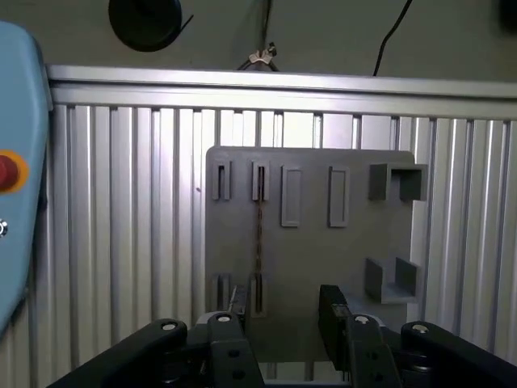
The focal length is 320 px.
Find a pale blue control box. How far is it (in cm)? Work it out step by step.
Pixel: (16, 161)
Endpoints: (25, 31), (25, 287)
Span in pixels = 287 - 31 = 256 px
Real span ≈ 22.2 cm
Distance = focal length * real span / span in pixels = 320 * 22.2 / 256 = 27.8 cm
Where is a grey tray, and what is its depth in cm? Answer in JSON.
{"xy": [323, 259], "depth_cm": 31.8}
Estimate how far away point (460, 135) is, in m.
0.325
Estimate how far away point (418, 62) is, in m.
1.119
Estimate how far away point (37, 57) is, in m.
0.272
